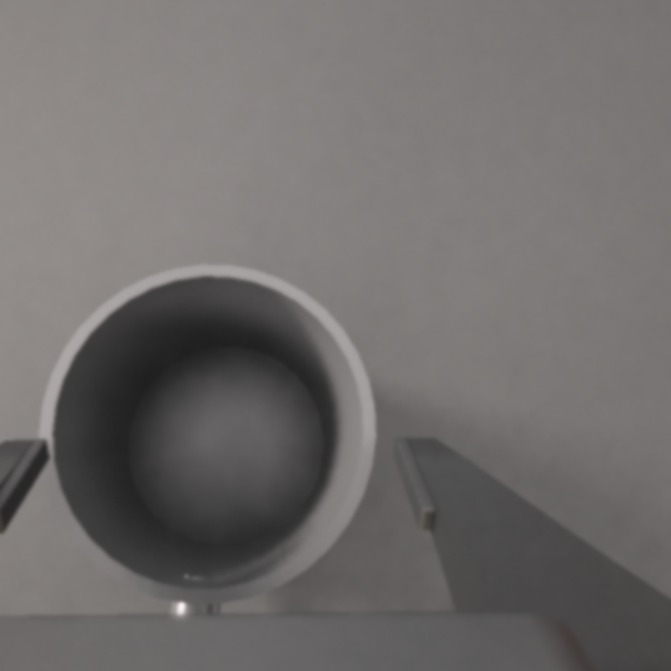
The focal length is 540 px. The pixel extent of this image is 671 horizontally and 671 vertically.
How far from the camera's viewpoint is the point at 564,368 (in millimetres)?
229

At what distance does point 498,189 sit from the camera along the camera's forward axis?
24.6 centimetres

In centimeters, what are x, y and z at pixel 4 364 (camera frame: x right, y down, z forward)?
(-12.8, 1.1, 19.6)

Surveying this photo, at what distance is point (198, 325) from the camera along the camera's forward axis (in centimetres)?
17.3

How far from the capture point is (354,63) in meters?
0.253

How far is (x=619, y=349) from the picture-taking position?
0.234 meters

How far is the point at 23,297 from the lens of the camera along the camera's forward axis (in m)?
0.204

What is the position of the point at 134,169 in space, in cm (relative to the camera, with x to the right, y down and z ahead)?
(-8.7, -7.2, 22.4)

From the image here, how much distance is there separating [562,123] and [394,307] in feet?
0.397

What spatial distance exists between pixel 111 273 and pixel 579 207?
7.95 inches

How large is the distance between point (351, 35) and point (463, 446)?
0.633ft

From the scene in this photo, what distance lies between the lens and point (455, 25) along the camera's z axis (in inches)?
10.46

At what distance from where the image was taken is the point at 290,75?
24.6 cm

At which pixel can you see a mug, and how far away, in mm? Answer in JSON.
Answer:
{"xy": [207, 436], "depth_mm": 198}
